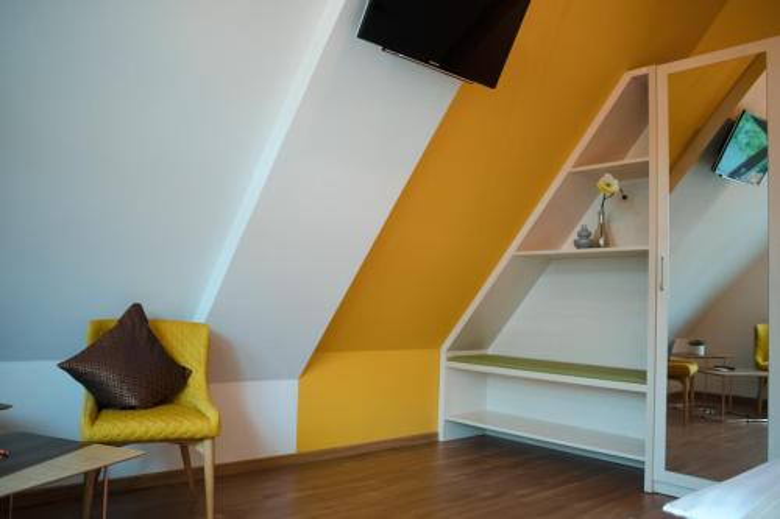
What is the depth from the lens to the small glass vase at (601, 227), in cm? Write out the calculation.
Edges: (600, 206), (603, 248)
True size parallel to the image plane ≈ 27.4 cm
Apparent size = √((603 - 600)² + (248 - 206)²) = 42 px
Focal length ≈ 630 px
Depth = focal length · true size / apparent size = 630 · 27.4 / 42 = 411.0 cm
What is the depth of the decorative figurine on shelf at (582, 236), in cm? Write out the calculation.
Edges: (583, 223), (582, 249)
True size parallel to the image plane ≈ 16.5 cm
Apparent size = √((583 - 582)² + (249 - 223)²) = 26 px
Depth = focal length · true size / apparent size = 630 · 16.5 / 26 = 399.8 cm
